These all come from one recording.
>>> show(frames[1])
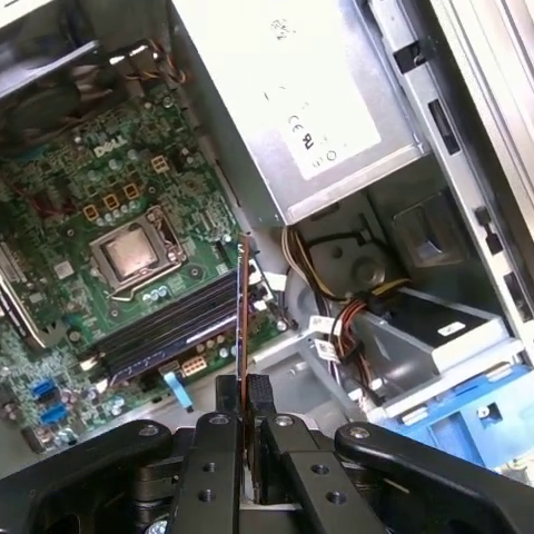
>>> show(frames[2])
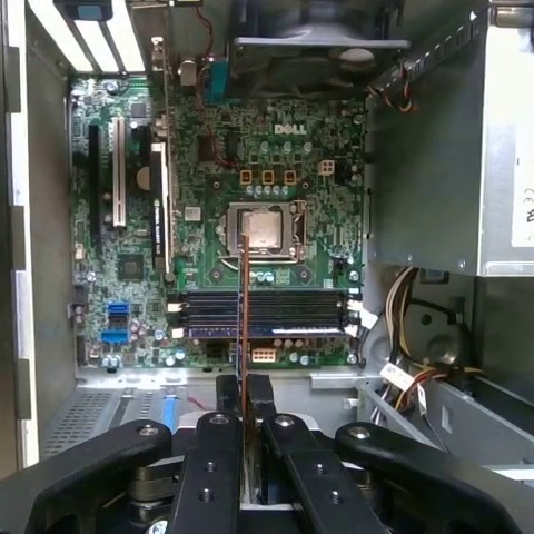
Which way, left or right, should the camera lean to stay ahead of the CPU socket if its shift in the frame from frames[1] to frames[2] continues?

Right.

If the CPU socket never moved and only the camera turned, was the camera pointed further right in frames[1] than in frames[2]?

Yes.

